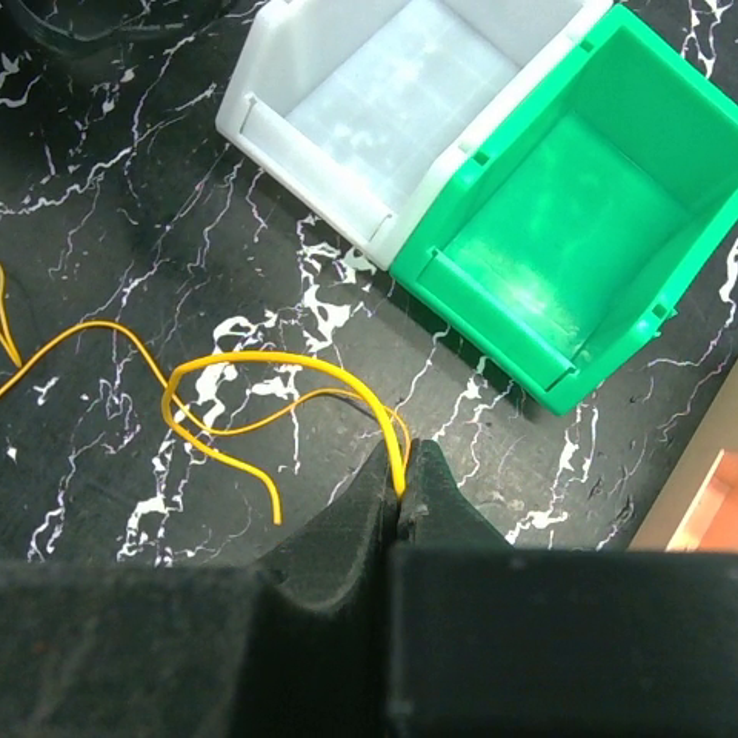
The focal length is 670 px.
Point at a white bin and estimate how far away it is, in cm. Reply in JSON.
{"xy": [378, 83], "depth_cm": 40.2}
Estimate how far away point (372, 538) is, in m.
0.09
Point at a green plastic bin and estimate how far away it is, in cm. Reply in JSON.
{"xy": [577, 222], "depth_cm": 40.6}
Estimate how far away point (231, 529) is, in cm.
34.2
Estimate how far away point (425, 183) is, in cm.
32.3
